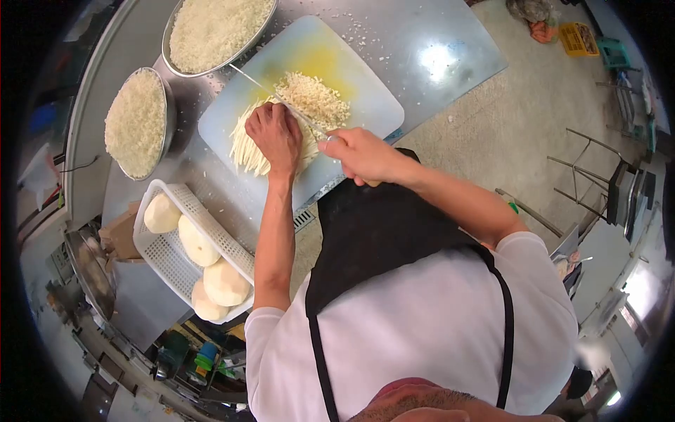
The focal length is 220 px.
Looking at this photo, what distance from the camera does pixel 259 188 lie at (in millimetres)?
524

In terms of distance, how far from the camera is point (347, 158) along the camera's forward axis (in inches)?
11.48

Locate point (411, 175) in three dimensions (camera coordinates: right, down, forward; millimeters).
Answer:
(84, -48, 281)

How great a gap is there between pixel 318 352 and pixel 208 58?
53.0 cm

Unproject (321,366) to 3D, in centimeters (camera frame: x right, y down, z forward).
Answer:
(-2.7, 14.8, 16.8)

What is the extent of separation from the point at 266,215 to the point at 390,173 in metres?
0.254

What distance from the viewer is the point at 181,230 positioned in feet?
1.536

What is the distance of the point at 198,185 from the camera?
0.515 metres

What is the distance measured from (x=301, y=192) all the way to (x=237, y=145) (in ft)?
0.615

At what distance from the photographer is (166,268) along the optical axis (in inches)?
21.49

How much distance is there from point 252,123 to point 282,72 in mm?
138

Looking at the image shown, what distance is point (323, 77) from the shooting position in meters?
0.390

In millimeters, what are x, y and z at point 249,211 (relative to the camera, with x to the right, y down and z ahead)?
(-273, 1, 549)

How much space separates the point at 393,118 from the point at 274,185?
0.279 metres

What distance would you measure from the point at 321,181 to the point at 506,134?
1.697 meters

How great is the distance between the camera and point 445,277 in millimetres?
194

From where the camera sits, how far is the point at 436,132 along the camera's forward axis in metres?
1.310

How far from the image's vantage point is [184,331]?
10.071 feet
